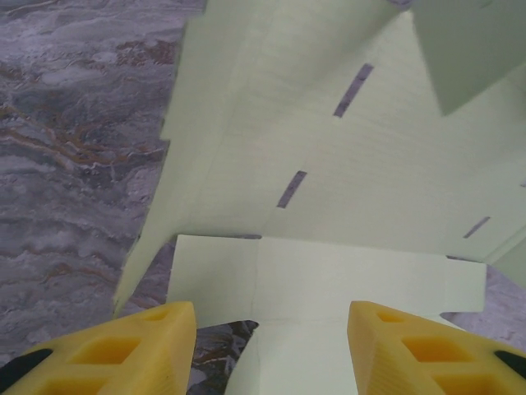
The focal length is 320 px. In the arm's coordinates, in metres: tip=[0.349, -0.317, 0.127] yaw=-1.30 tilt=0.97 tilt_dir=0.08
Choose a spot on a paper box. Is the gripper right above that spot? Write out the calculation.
Paper box: pixel (329, 165)
Spot straight below the gripper: (221, 346)
Error right in the picture ≈ 0.025 m
Error up in the picture ≈ 0.060 m
Picture right, in the arm's axes = (cos(yaw), sin(yaw)) = (cos(-1.30), sin(-1.30)) = (0.267, -0.964)
Picture up, in the arm's axes = (-sin(yaw), cos(yaw)) = (0.964, 0.267)
Move = error right × picture right + error up × picture up = 0.025 × (0.267, -0.964) + 0.060 × (0.964, 0.267) = (0.065, -0.008) m
Target = tip + move = (0.349, -0.317) + (0.065, -0.008) = (0.414, -0.325) m
Length of the move = √(0.065² + (-0.008)²) = 0.065 m
Lined up (within 0.02 m)? 0.065 ≥ 0.02, so no
